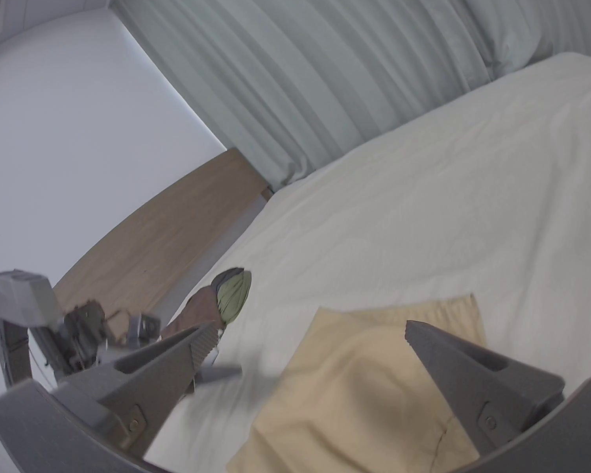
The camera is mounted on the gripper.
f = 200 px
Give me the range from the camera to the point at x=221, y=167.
Approx. 50.0 inches.
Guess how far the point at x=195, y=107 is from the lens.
Approx. 47.8 inches.
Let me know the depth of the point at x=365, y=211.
Approx. 18.2 inches.
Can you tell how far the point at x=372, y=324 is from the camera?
Approx. 8.6 inches.
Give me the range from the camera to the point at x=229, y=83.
Approx. 41.8 inches.
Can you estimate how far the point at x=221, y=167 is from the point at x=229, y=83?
Approx. 21.7 inches.
